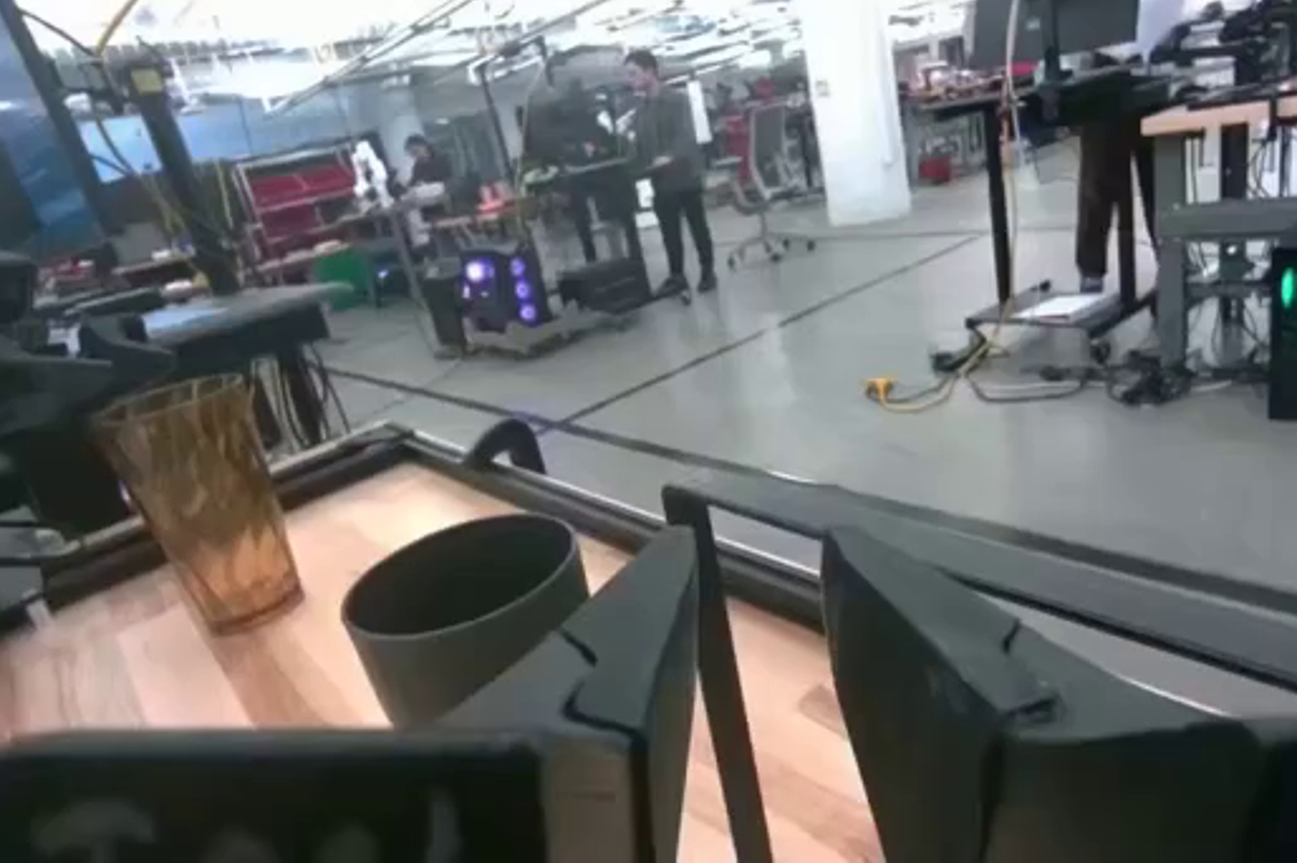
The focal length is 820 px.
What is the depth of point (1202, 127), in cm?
213.1
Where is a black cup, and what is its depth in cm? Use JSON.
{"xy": [478, 589], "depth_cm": 30.5}
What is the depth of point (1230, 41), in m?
2.26
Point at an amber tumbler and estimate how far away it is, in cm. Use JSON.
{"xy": [175, 435], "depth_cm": 49.0}
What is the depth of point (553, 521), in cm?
28.8
